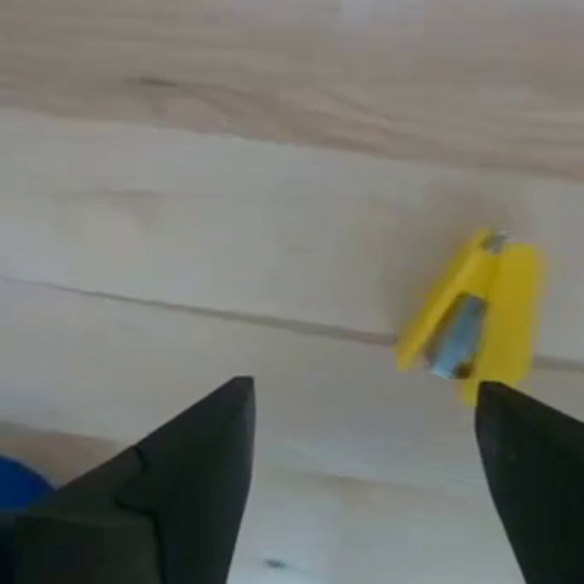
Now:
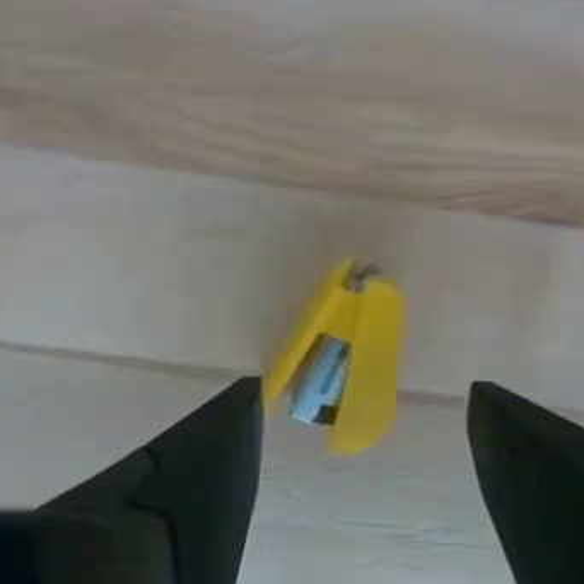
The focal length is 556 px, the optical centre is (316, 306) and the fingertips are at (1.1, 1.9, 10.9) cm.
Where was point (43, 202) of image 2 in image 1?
[217, 180]
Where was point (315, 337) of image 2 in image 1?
[455, 295]
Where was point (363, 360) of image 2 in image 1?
[499, 318]
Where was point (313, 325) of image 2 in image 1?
[453, 284]
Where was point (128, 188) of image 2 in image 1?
[291, 167]
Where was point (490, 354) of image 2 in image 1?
out of view
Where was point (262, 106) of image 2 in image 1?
[412, 92]
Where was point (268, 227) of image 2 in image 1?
[413, 200]
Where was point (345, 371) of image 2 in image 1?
[482, 329]
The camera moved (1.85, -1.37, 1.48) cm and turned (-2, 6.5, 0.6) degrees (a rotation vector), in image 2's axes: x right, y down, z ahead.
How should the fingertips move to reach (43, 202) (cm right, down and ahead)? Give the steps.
Same point in image 1: (217, 180)
Lens distortion: small
Without the rotation = (217, 180) rotated by (2, -6.5, -0.6) degrees = (148, 157)
Parallax in x = 148 - 43 = 105 px
Pixels from centre = 148 - 316 = -168 px
Depth = (focal length · move right - pixels from centre · move ahead) / parallax = (556 · 1.85 - (-168) · 1.48) / 105 = (1028.6 - (-248.64)) / 105 = 1277.24 / 105 = 12.2 cm
Right of the camera = (x - centre x) · depth / focal length = (43 - 316) · 12.2 / 556 = -6.0 cm
Down from the camera = (y - centre y) · depth / focal length = (202 - 306) · 12.2 / 556 = -2.3 cm
Offset = (right, down, depth) - fingertips = (-6.0, -2.3, 12.2) - (1.1, 1.9, 10.9) = (-7.1, -4.2, 1.3) cm
Between the fingers? no
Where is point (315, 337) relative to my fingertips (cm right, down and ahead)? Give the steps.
Same point in image 1: (455, 295)
Lens distortion: small
Without the rotation = (455, 295) rotated by (2, -6.5, -0.6) degrees = (389, 275)
Parallax in x = 389 - 315 = 74 px
Pixels from centre = 389 - 316 = 73 px
Depth = (focal length · move right - pixels from centre · move ahead) / parallax = (556 · 1.85 - 73 · 1.48) / 74 = (1028.6 - 108.04) / 74 = 920.56 / 74 = 12.4 cm
Right of the camera = (x - centre x) · depth / focal length = (315 - 316) · 12.4 / 556 = 0.0 cm
Down from the camera = (y - centre y) · depth / focal length = (337 - 306) · 12.4 / 556 = 0.7 cm
Offset = (right, down, depth) - fingertips = (0.0, 0.7, 12.4) - (1.1, 1.9, 10.9) = (-1.1, -1.2, 1.5) cm
Between the fingers? no
